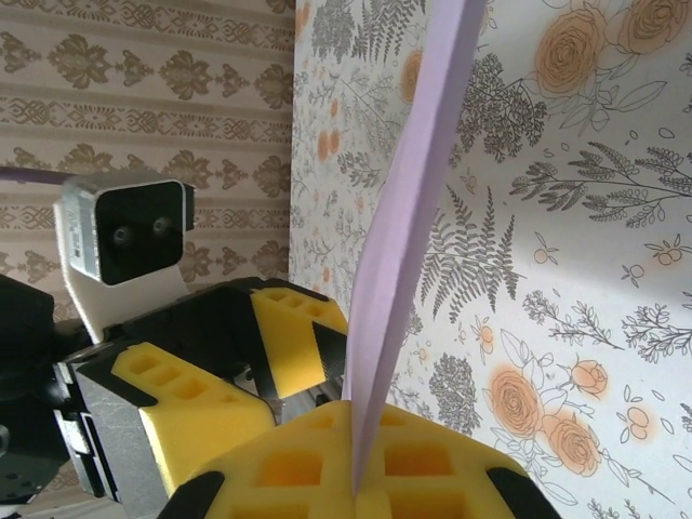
more distant of the spot at (588, 92) / the spot at (327, 443)	The spot at (588, 92).
the spot at (477, 128)–the spot at (655, 288) distance	0.145 m.
estimated depth of the spot at (68, 124)	0.578 m.
the spot at (477, 128) depth from viewpoint	0.274 m.
